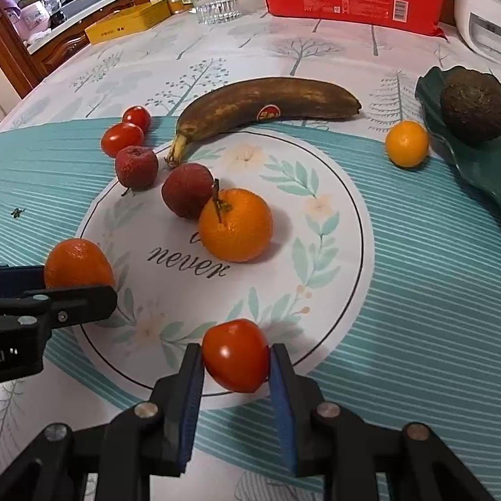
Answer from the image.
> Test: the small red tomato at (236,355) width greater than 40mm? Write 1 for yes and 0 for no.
0
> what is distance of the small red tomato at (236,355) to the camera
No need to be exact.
11cm or so.
